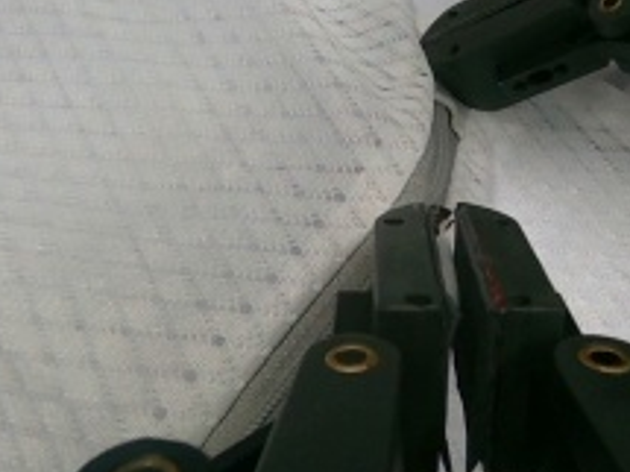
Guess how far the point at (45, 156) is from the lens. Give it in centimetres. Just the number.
16
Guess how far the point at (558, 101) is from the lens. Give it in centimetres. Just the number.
16
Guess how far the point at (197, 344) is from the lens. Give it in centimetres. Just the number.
14
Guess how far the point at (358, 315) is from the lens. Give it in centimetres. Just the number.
9
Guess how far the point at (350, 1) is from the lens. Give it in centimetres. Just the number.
17
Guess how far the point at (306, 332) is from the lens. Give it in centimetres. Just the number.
14
